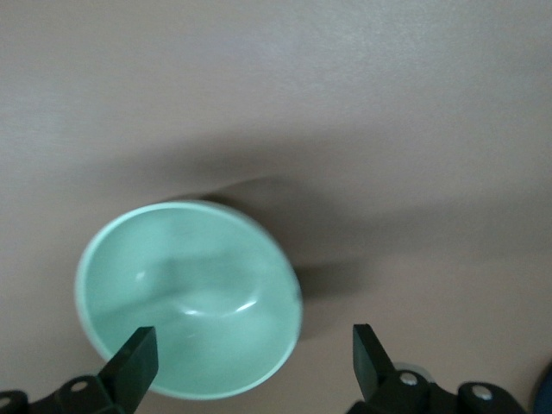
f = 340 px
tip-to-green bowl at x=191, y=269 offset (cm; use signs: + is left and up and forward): (5.3, 0.5, 8.4)
